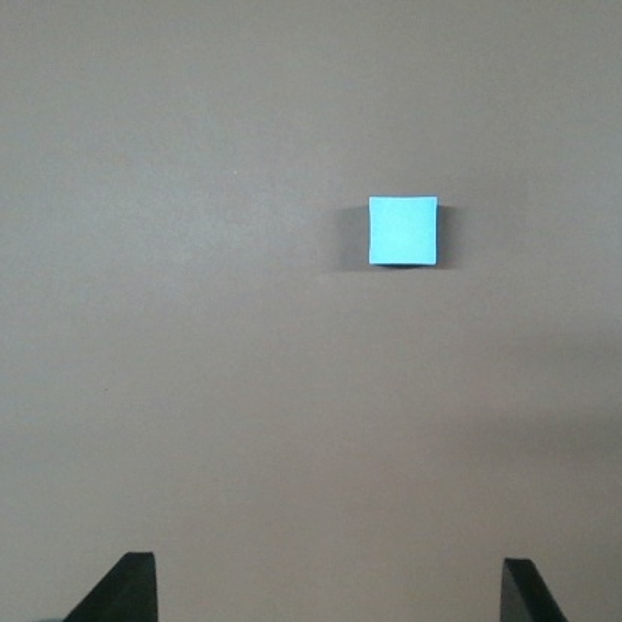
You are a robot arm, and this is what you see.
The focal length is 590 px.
- What would it take, sideways and vertically, for the arm to point at the blue block?
1. right 2 inches / down 6 inches
2. left 2 inches / up 6 inches
3. right 2 inches / up 6 inches
4. left 2 inches / down 6 inches
- 3
- If I'm looking through this camera, how far away is the blue block?
1. 13 inches
2. 21 inches
- 2
